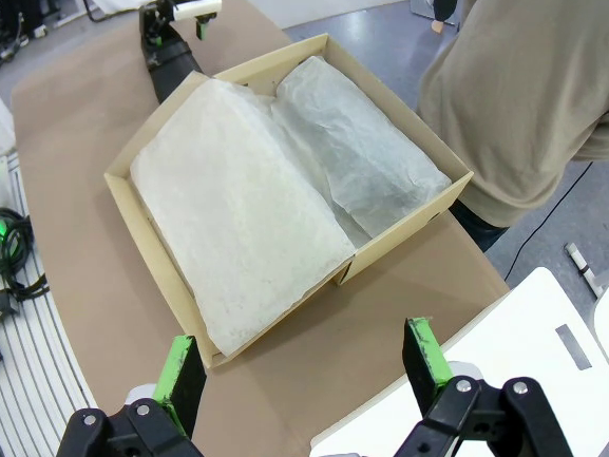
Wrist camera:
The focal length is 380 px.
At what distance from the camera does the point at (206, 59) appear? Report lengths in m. 0.699 metres
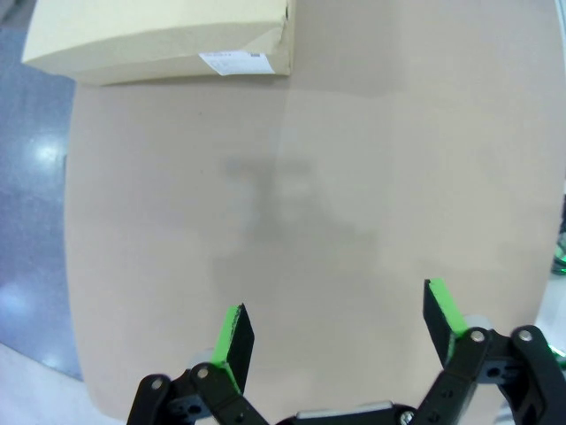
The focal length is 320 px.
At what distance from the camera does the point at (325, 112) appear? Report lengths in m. 0.293 metres
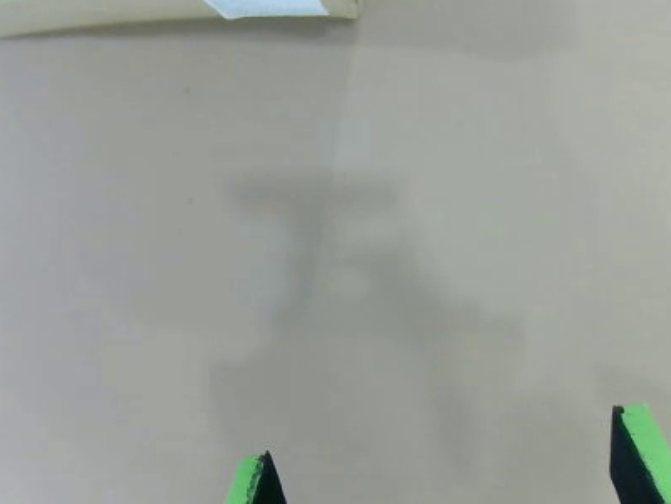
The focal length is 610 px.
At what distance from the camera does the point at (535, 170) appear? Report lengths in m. 0.299 metres
